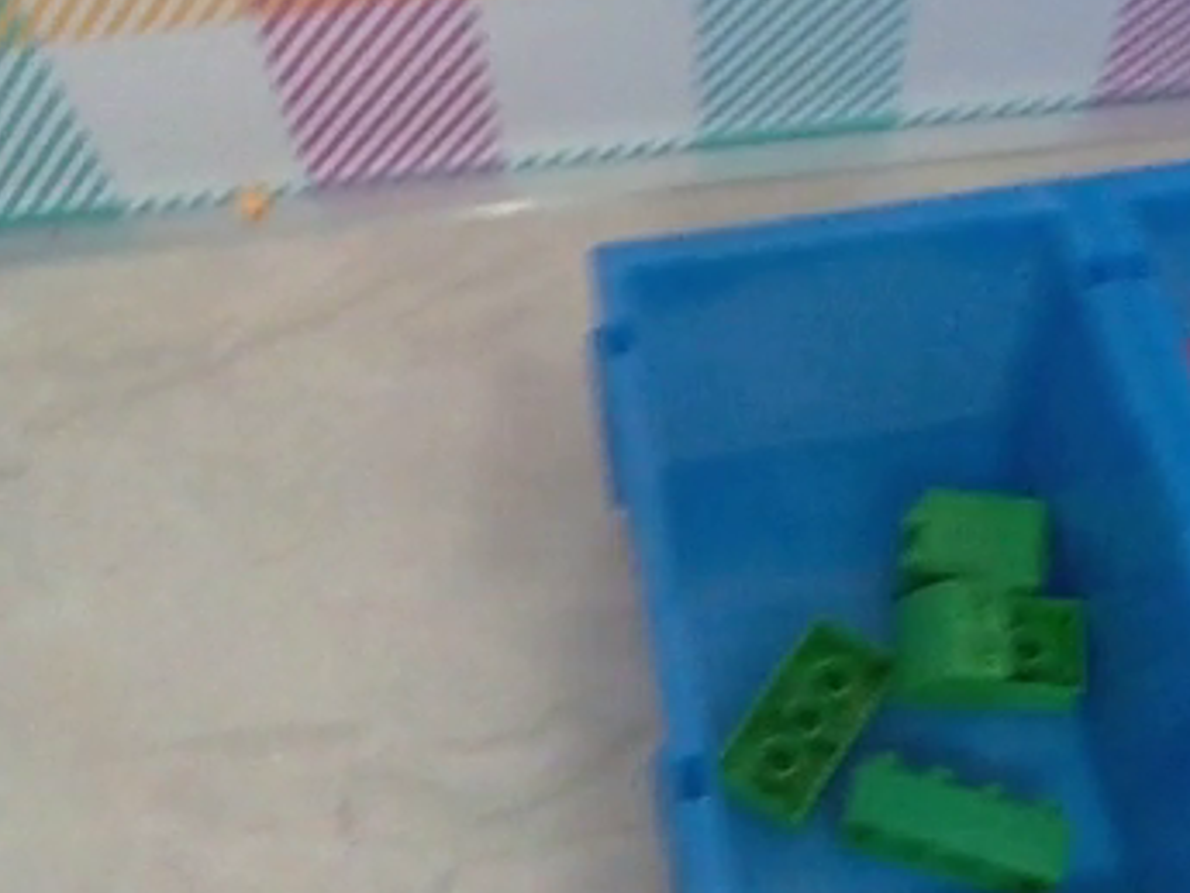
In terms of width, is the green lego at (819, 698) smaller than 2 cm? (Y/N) N
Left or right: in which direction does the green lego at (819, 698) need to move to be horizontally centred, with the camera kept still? Left
